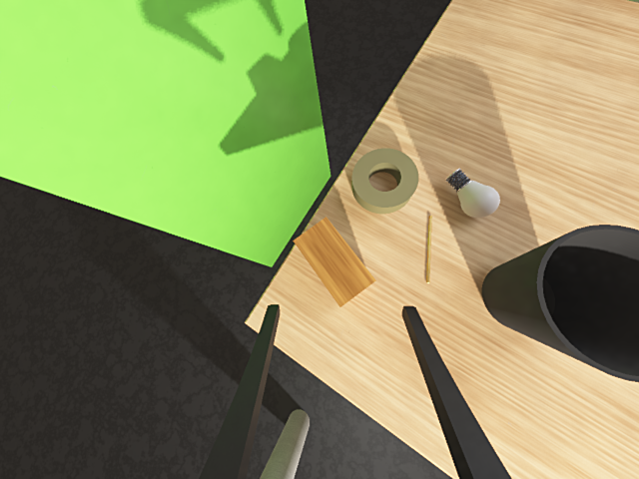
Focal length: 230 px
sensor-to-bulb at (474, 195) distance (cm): 21
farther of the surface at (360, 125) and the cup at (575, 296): surface at (360, 125)
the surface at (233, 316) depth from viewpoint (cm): 109
